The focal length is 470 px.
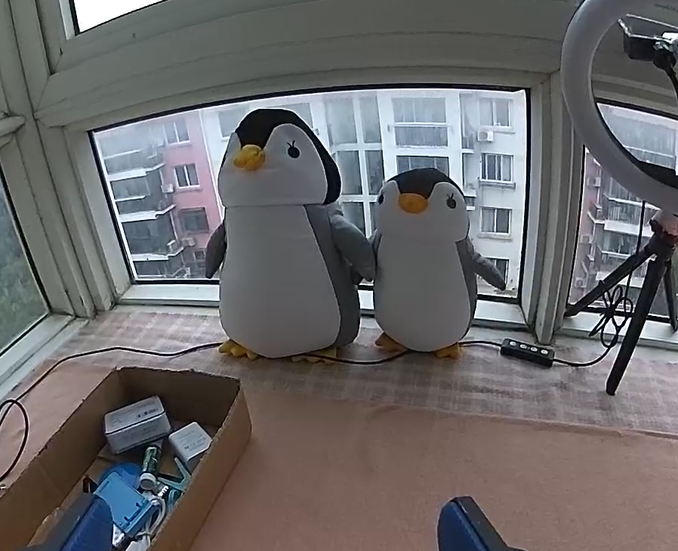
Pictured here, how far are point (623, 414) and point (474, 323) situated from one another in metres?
0.237

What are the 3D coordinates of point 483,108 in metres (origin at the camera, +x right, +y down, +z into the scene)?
(0.179, -0.209, 0.529)

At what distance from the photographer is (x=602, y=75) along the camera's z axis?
40.5 centimetres

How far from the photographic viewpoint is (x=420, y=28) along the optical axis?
444 mm

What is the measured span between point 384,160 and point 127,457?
0.467 m

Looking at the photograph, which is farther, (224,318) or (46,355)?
(46,355)

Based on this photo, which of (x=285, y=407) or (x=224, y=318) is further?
(x=224, y=318)

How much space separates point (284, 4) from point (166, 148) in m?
0.298

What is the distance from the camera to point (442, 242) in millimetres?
495

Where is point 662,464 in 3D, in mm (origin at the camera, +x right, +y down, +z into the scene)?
(345, 167, 369)

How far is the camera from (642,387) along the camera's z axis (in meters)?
0.477

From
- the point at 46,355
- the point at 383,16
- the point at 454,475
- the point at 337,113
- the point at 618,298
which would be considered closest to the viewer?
the point at 454,475

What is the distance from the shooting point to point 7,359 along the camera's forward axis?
1.932 feet

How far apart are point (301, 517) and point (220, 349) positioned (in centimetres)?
28.9

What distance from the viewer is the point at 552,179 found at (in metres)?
0.498

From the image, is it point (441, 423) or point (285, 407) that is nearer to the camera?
point (441, 423)

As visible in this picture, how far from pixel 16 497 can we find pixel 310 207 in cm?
42.2

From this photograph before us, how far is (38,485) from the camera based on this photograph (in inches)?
13.40

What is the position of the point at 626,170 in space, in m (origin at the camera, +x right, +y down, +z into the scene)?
(0.291, -0.120, 0.401)

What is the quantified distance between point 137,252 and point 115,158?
0.173 meters

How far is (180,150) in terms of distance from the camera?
655 millimetres

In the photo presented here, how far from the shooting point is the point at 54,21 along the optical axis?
0.523 meters

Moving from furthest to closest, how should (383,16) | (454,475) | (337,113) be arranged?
(337,113)
(383,16)
(454,475)
